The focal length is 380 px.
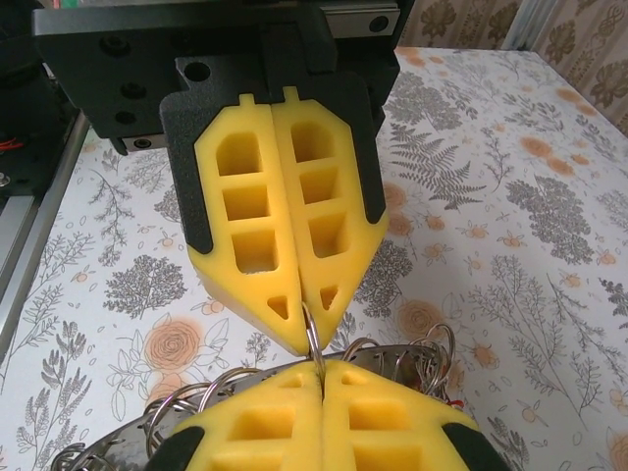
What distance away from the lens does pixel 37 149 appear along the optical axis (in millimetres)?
387

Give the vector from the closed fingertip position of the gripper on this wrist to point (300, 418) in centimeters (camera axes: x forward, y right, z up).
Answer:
(-2.8, -0.4, 0.4)

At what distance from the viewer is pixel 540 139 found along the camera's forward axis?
0.507m

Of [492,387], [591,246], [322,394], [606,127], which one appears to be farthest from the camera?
[606,127]

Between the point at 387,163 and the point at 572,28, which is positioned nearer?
the point at 387,163

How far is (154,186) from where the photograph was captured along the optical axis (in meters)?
0.383

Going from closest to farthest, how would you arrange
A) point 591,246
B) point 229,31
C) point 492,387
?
point 229,31 → point 492,387 → point 591,246

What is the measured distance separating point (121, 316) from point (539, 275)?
0.366 meters

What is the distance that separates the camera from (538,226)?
0.400m

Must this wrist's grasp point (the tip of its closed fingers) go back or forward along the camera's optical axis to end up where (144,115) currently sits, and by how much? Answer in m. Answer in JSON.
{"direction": "forward", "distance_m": 0.023}

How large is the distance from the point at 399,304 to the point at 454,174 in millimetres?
197

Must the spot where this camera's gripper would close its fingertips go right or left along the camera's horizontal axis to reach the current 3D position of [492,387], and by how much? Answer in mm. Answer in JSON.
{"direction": "right", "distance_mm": 130}

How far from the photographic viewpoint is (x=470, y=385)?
285 mm

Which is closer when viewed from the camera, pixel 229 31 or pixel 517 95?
pixel 229 31

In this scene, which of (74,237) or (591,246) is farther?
(591,246)

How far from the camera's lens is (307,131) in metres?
0.100

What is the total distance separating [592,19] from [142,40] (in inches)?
30.66

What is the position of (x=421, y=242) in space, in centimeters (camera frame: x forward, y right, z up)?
(37.0, 10.1, -0.7)

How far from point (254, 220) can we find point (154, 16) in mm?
56

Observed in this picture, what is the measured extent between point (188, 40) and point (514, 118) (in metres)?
0.551

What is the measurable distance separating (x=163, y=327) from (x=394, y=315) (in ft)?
0.600

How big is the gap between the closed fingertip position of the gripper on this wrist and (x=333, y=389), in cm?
1.9

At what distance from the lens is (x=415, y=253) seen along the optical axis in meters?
0.360

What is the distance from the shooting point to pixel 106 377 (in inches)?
10.34

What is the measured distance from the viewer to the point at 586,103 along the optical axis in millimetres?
585

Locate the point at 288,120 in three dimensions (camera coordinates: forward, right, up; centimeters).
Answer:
(9.6, -0.7, 2.9)

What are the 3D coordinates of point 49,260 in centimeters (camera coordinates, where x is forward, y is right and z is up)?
(31.7, -22.4, -2.1)
